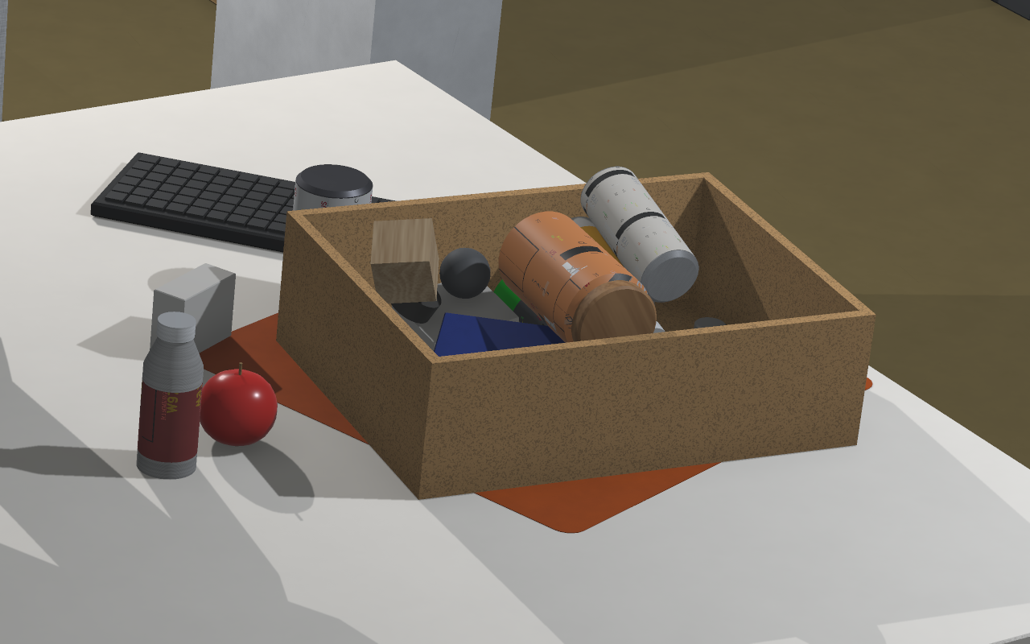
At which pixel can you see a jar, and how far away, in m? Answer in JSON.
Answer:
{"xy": [573, 281], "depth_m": 3.472}

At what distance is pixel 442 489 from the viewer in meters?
3.419

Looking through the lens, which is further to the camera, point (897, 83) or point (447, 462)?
point (897, 83)

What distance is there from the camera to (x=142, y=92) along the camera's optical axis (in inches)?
233.97

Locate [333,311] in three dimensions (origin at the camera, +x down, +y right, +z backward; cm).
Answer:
(-0.9, -14.9, -353.4)

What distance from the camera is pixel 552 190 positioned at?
370.2 cm

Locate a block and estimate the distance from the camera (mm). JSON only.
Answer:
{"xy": [405, 260], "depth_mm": 3520}

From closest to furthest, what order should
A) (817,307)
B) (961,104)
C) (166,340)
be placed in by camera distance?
(166,340), (817,307), (961,104)

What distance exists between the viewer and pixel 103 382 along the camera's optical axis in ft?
11.646

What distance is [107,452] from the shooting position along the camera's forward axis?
3.435 m

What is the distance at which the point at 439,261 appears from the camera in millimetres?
3680

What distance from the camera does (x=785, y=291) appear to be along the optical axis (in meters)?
3.646

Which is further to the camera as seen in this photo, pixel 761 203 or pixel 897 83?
pixel 897 83

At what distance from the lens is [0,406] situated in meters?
3.491

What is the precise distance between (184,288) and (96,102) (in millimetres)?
2339

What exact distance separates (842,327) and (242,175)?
2.201 feet

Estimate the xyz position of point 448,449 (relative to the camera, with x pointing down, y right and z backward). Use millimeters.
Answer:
(101, -52, -3405)

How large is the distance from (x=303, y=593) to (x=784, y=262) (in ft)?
1.986

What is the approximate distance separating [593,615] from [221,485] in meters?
0.335
